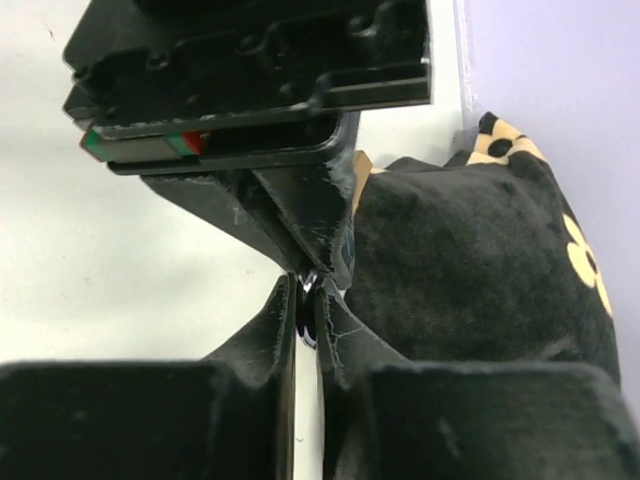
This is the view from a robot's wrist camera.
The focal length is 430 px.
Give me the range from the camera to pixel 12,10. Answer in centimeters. About 23.5 centimeters.
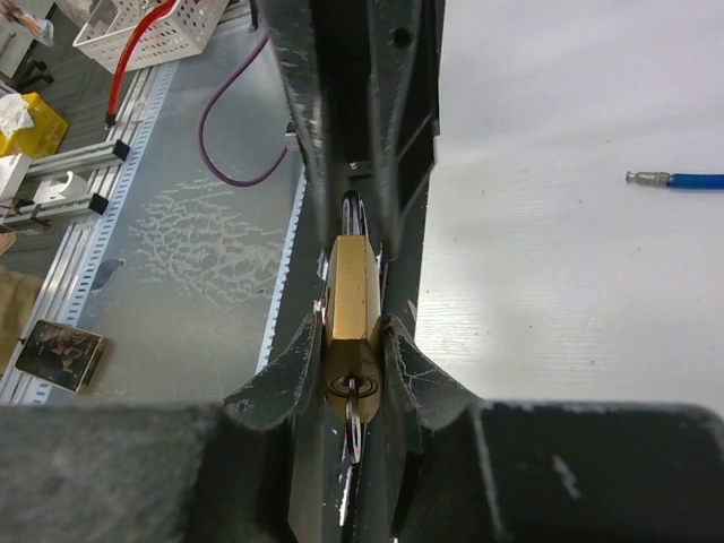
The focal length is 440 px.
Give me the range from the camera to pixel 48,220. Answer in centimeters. About 75.8 centimeters.
